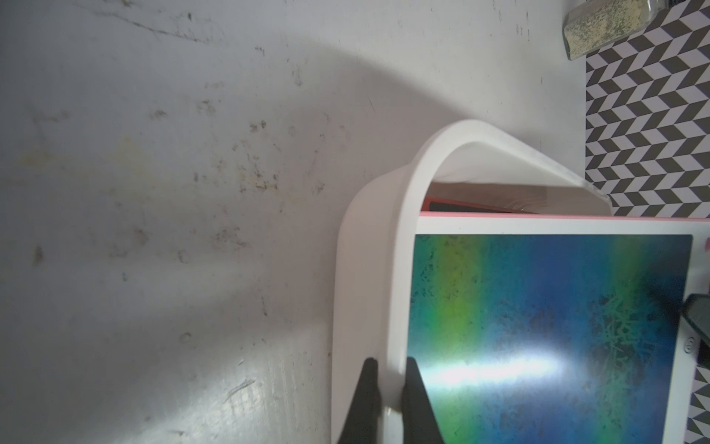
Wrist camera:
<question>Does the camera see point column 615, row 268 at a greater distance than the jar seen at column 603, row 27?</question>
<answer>no</answer>
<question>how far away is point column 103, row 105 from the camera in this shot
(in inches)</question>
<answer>3.5in</answer>
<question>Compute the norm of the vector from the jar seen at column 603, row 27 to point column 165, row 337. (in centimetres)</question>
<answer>56.9cm</answer>
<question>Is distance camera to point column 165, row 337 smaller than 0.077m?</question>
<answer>no</answer>
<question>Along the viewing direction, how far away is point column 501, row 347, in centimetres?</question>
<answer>14.0cm</answer>
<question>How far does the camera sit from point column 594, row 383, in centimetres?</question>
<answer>16.3cm</answer>
